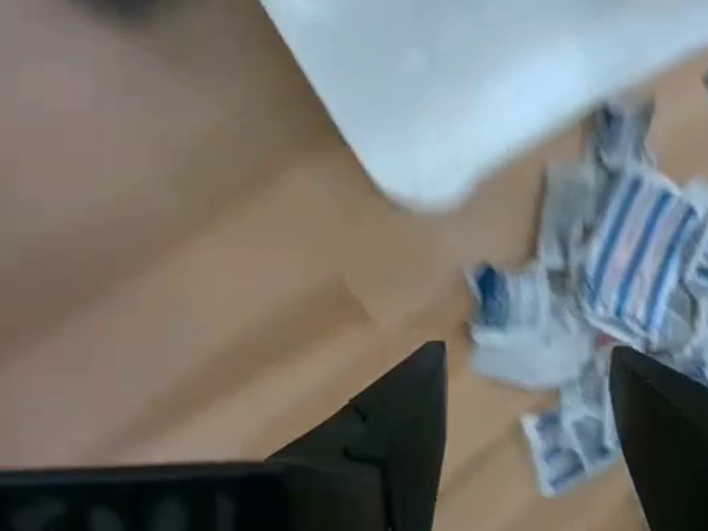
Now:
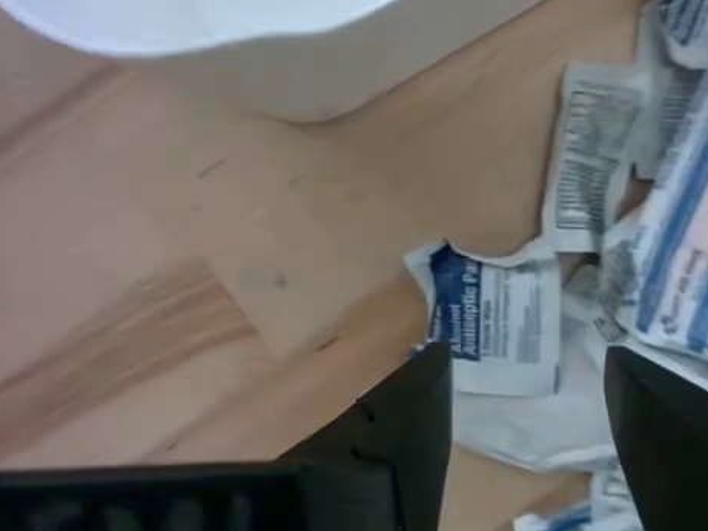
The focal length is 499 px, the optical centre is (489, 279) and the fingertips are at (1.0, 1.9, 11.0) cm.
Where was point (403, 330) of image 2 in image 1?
[460, 314]
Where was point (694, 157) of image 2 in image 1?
[615, 217]
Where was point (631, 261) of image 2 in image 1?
[584, 272]
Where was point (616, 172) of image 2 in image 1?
[575, 225]
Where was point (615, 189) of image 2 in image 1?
[574, 234]
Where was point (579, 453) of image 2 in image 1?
[555, 378]
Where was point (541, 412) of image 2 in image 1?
[537, 355]
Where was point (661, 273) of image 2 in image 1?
[599, 278]
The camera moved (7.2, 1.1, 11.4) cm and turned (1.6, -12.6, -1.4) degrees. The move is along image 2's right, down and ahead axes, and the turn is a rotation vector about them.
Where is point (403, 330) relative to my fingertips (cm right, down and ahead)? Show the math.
Same point in image 1: (460, 314)
Lens distortion: small
Corrected for the turn = (460, 314) rotated by (-1.6, 12.6, 1.4) degrees = (569, 329)
Shift in x = 569 − 403 = 166 px
Pixels from centre = 569 − 489 = 80 px
Depth = (focal length × move right − pixels from centre × move ahead) ÷ shift = (499 × 7.2 − 80 × 11.4) ÷ 166 = (3592.8 − 912) ÷ 166 = 2680.8 ÷ 166 = 16.1 cm
Right of the camera = (x − centre x) × depth ÷ focal length = (403 − 489) × 16.1 ÷ 499 = -2.8 cm
Down from the camera = (y − centre y) × depth ÷ focal length = (330 − 279) × 16.1 ÷ 499 = 1.6 cm
From the fingertips = (right, down, depth) − fingertips = (-2.8, 1.6, 16.1) − (1.0, 1.9, 11.0) = (-3.8, -0.3, 5.1) cm
Between the fingers? no
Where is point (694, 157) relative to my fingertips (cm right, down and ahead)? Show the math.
Same point in image 1: (615, 217)
Lens distortion: small
Corrected for the turn = (615, 217) rotated by (-1.6, 12.6, 1.4) degrees = (742, 231)
Shift in y = 231 − 157 = 74 px
Pixels from centre = 231 − 279 = -48 px
Depth = (focal length × move down − pixels from centre × move ahead) ÷ shift = (499 × 1.1 − (-48) × 11.4) ÷ 74 = (548.9 − (-547.2)) ÷ 74 = 1096.1 ÷ 74 = 14.8 cm
Right of the camera = (x − centre x) × depth ÷ focal length = (694 − 489) × 14.8 ÷ 499 = 6.1 cm
Down from the camera = (y − centre y) × depth ÷ focal length = (157 − 279) × 14.8 ÷ 499 = -3.6 cm
From the fingertips = (right, down, depth) − fingertips = (6.1, -3.6, 14.8) − (1.0, 1.9, 11.0) = (5.1, -5.5, 3.8) cm
Between the fingers? no
